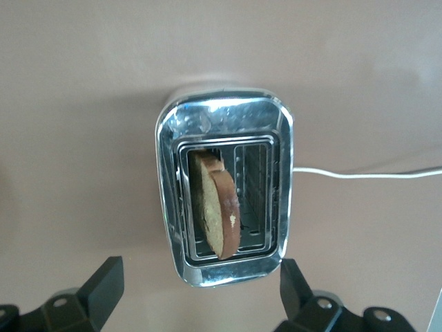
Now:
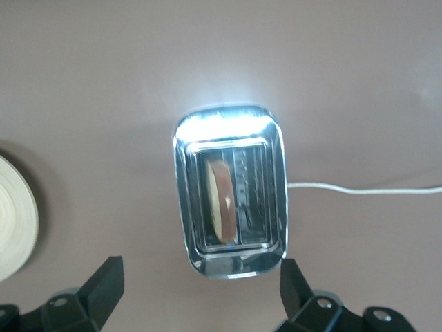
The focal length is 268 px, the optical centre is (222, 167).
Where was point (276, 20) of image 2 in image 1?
out of view
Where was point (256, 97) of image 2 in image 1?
[248, 68]
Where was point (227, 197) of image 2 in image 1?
[232, 214]
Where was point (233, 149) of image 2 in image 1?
[233, 147]
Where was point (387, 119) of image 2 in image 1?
[384, 101]
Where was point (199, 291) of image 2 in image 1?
[177, 279]
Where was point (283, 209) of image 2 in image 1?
[285, 212]
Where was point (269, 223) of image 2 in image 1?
[268, 227]
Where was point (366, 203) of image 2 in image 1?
[351, 187]
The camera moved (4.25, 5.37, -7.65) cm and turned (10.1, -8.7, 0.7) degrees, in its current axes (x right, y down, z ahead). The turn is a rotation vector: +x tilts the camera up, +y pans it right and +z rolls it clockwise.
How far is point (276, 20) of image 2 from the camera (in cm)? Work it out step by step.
In image 1: out of view, so can't triangulate
Depth ≈ 50.8 cm
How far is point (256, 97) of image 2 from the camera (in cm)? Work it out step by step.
In image 1: (248, 68)
Lens distortion: small
Without the rotation = (248, 68) rotated by (-10.1, 8.7, -0.7) degrees = (287, 117)
Shift in x = 287 − 256 = 31 px
Pixels from centre = 287 − 222 = 65 px
Depth = (focal length × move right − pixels from centre × move ahead) ÷ shift = (268 × 4.25 − 65 × (-7.65)) ÷ 31 = (1139 − (-497.25)) ÷ 31 = 1636.25 ÷ 31 = 52.8 cm
